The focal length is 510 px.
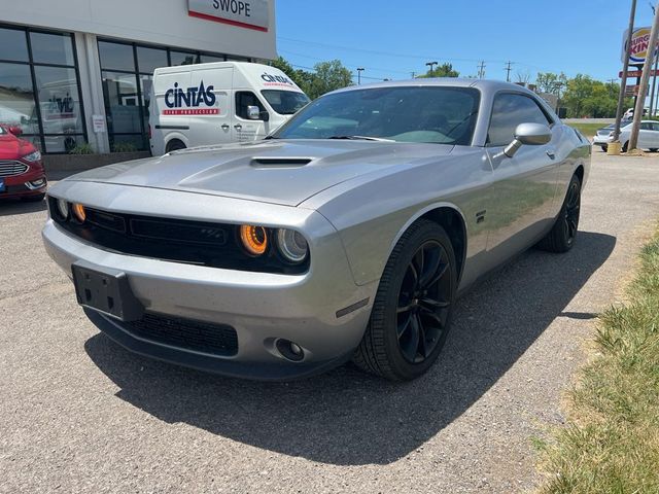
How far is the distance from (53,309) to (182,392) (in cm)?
158

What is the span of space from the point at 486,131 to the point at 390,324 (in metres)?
1.50

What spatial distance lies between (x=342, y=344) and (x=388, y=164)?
861mm

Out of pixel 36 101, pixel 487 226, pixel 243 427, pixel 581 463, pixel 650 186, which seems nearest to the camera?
pixel 581 463

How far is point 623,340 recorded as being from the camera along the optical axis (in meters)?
2.69

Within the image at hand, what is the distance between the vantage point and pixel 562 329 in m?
3.06

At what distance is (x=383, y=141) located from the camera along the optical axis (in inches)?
117

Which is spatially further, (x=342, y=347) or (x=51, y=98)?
(x=51, y=98)

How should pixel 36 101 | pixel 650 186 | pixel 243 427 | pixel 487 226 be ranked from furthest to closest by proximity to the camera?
pixel 36 101 → pixel 650 186 → pixel 487 226 → pixel 243 427

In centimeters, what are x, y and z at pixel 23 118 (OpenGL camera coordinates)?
(-789, 330, -1323)

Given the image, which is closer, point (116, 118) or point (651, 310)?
point (651, 310)

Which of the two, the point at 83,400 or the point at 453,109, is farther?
the point at 453,109

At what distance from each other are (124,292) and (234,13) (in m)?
16.8

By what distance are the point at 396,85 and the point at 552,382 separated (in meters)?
2.13

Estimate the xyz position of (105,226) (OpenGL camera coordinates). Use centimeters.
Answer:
(-101, 9, -232)

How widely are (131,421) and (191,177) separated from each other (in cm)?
105

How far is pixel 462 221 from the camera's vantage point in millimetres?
2629

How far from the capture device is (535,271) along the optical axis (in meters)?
4.20

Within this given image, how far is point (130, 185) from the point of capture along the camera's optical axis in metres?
2.21

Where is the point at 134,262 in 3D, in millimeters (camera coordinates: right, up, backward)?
(-778, -64, -2051)

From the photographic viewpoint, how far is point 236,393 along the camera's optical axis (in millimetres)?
2354

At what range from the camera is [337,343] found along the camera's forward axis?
6.50 feet

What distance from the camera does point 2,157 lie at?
680 cm
